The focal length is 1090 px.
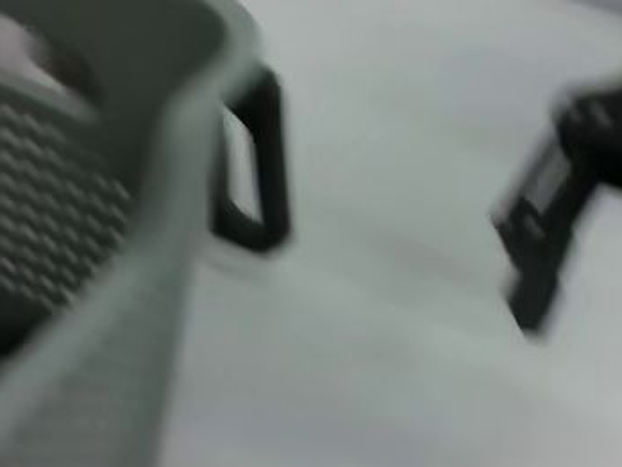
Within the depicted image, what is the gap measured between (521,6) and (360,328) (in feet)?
1.335

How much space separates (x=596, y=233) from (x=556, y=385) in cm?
13.3

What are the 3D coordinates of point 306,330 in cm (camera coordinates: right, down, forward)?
(-0.2, 4.5, 51.0)

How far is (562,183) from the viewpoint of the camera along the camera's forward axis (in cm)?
33.7

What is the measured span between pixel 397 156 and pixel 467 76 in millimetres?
122

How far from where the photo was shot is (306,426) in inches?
18.14

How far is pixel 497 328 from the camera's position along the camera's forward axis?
0.532 meters

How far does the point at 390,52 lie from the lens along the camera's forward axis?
2.440 feet

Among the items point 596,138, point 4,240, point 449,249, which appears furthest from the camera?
point 449,249

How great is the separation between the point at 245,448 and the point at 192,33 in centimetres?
18.2

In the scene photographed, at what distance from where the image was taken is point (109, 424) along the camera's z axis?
33.3 cm

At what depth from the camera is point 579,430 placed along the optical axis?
48.5cm

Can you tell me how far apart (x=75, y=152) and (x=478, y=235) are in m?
0.264

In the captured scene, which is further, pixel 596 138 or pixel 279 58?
pixel 279 58

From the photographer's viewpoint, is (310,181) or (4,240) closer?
(4,240)

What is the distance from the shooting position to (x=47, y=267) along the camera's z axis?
43.2 centimetres

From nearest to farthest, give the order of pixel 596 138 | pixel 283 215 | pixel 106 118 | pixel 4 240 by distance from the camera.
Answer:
pixel 596 138 → pixel 106 118 → pixel 4 240 → pixel 283 215

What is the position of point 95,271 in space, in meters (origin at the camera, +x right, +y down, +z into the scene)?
(-0.083, 0.015, 0.421)

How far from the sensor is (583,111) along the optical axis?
1.106 ft

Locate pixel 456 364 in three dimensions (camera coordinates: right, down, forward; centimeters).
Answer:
(6.8, 6.1, 50.7)

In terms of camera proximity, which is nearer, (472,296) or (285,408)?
(285,408)

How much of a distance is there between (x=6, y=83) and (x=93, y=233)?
63 millimetres

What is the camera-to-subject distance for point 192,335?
49.4 cm
